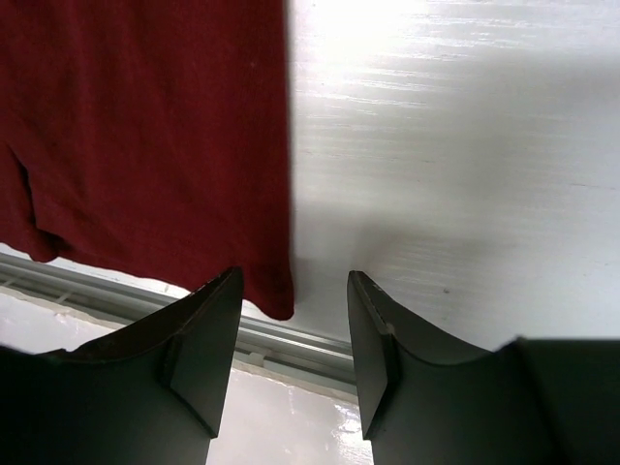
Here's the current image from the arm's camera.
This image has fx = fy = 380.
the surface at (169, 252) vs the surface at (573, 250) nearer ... the surface at (573, 250)
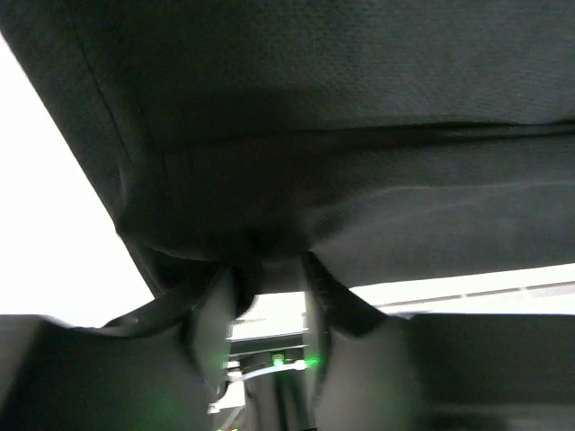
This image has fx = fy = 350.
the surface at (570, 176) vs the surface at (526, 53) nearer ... the surface at (526, 53)
